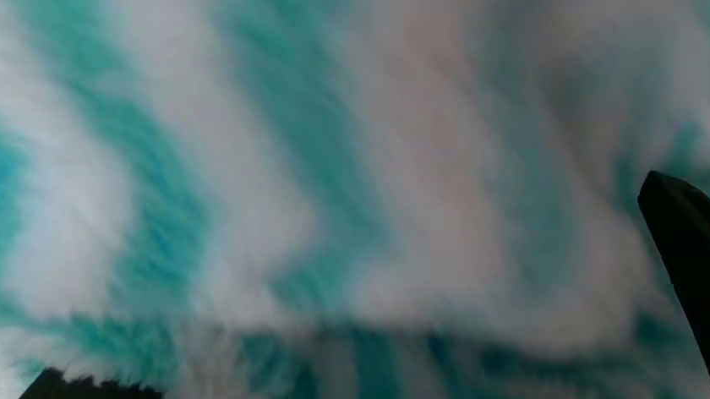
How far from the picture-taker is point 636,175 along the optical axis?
4.45 inches

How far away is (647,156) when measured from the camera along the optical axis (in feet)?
0.370

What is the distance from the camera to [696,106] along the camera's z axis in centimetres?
11.0

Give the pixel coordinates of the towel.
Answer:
[285,159]

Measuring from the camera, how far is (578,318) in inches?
4.60

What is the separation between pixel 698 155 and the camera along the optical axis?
0.380 ft
